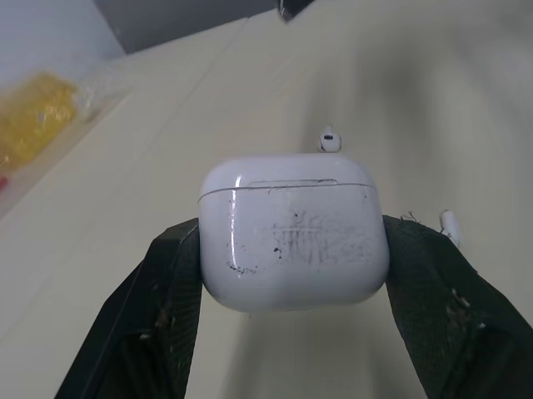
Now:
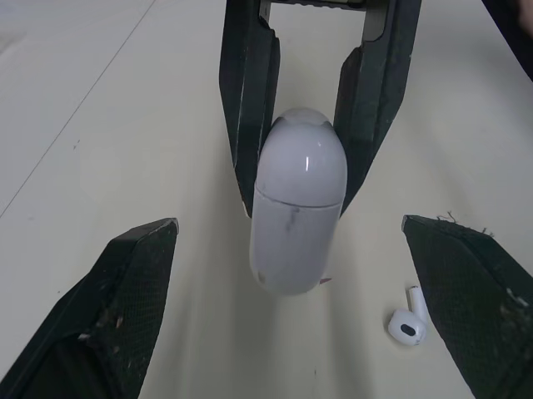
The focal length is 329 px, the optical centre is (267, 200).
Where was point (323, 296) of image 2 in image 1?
hidden
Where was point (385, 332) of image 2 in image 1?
hidden
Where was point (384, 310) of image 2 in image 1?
hidden
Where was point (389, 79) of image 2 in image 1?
moved
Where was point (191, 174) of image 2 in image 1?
[248, 151]
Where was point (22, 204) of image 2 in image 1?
[122, 189]
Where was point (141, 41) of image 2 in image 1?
[214, 71]
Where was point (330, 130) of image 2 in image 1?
moved
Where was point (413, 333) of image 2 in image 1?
hidden
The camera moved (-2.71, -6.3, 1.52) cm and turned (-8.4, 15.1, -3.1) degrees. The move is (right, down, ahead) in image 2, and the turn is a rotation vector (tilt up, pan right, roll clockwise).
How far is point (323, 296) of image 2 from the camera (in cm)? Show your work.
Same point in image 1: hidden, so can't triangulate
Depth ≈ 17.4 cm
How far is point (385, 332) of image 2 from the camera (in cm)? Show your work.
Same point in image 1: hidden, so can't triangulate
Depth ≈ 16.0 cm
